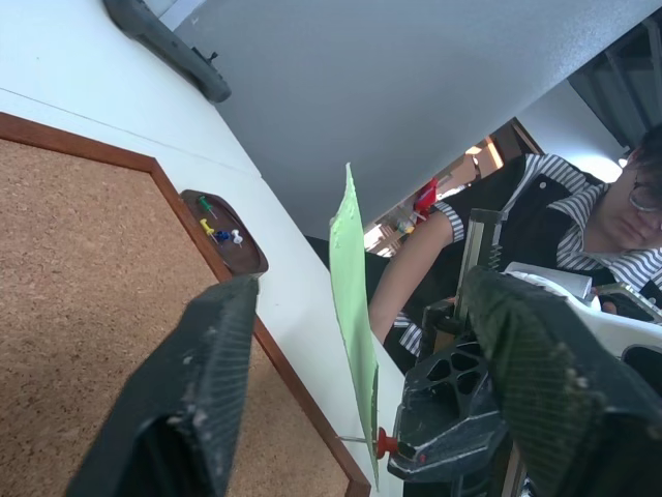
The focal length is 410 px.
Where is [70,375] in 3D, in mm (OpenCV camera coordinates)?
(-97, 45, 148)

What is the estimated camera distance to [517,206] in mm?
831

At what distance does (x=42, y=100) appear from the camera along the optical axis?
26.0cm

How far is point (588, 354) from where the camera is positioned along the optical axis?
64mm

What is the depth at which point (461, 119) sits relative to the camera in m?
0.945

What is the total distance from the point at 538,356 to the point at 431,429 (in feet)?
0.110

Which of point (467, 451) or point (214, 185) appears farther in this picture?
point (214, 185)

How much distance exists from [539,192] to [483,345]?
0.847 metres

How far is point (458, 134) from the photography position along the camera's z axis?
97.2 cm

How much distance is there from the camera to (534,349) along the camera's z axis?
0.071 metres

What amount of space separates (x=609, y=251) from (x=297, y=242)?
61.0 cm

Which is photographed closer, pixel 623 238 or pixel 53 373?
pixel 53 373

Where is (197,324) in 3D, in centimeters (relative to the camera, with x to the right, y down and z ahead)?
(-2.4, 1.3, 7.3)

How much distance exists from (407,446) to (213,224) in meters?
0.287

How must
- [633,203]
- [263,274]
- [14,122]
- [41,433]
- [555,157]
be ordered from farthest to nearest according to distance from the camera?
[555,157] > [633,203] > [263,274] > [14,122] > [41,433]

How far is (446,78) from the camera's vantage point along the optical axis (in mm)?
859

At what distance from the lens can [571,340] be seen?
6.6cm
